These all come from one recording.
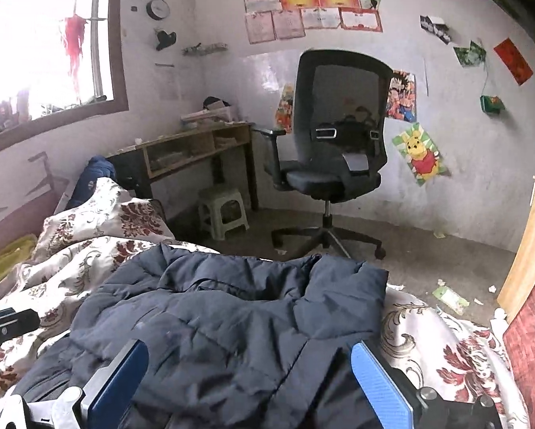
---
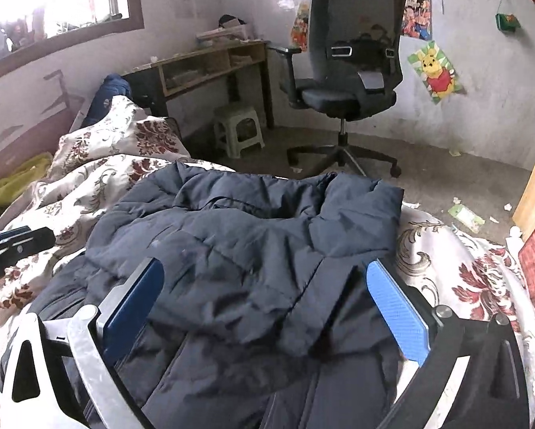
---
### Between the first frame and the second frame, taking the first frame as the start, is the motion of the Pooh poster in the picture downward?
no

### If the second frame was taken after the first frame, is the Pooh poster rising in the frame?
yes

